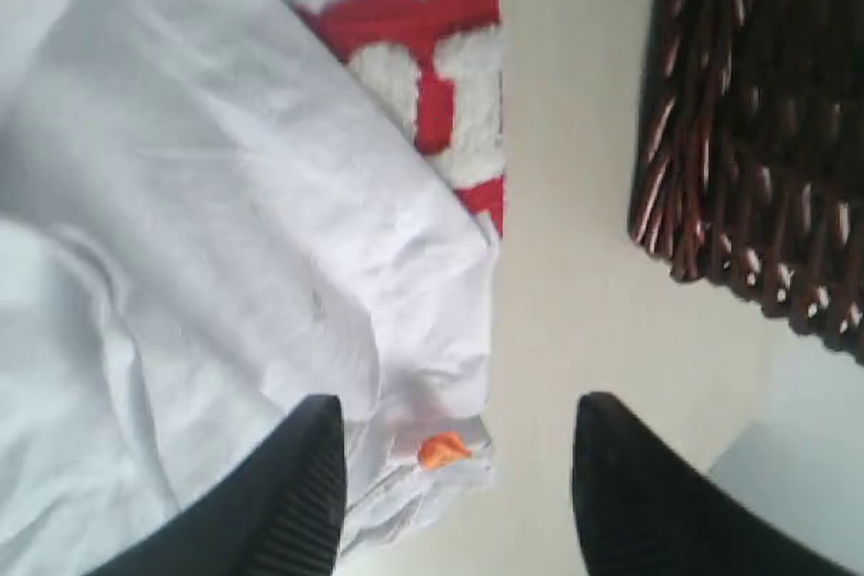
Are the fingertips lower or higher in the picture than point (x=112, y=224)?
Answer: The fingertips are lower in the picture.
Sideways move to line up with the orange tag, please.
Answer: Probably 0.005 m to the left.
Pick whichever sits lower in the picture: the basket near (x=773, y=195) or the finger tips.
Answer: In the picture, the finger tips appear lower than the basket near (x=773, y=195).
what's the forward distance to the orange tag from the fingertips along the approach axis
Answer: Approximately 0.127 m.
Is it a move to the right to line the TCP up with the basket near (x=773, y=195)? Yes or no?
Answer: yes
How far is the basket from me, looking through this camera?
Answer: The basket sits about 0.284 m away.
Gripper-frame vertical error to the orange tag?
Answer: 0.094 m down relative to the gripper axis.
